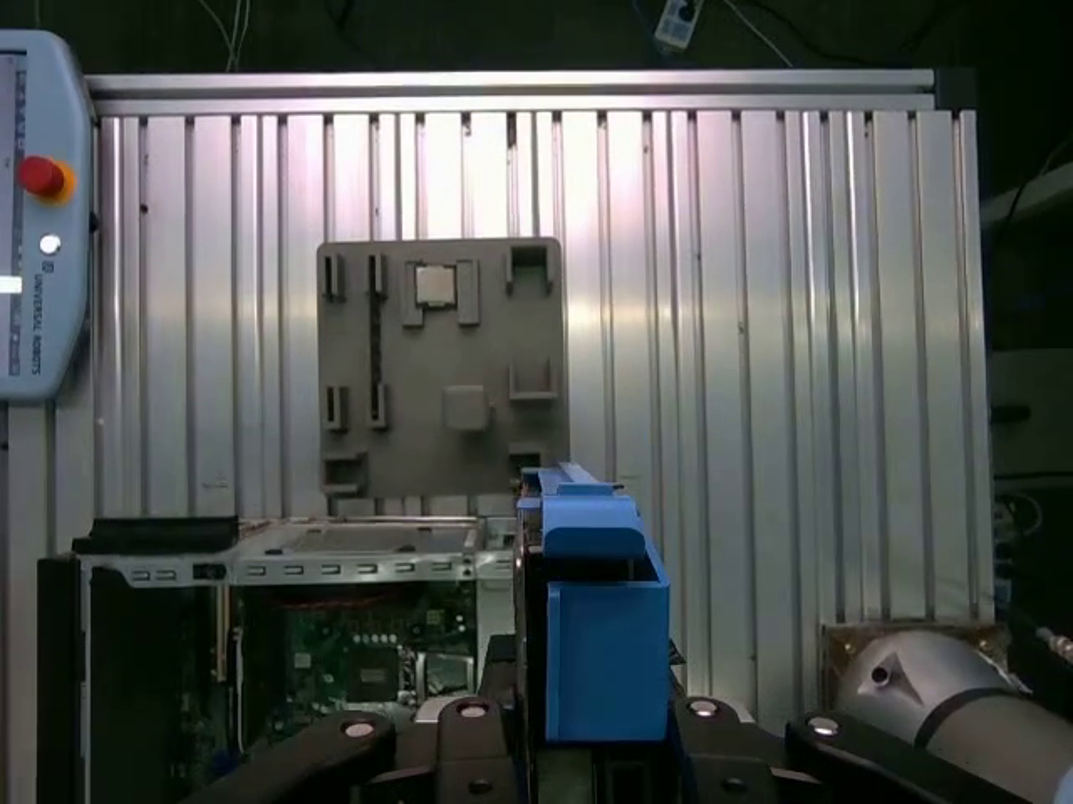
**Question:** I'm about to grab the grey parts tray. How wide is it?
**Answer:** 20.9cm

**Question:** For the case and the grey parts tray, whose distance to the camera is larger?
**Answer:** The grey parts tray

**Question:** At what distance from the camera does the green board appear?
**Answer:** 54.6cm

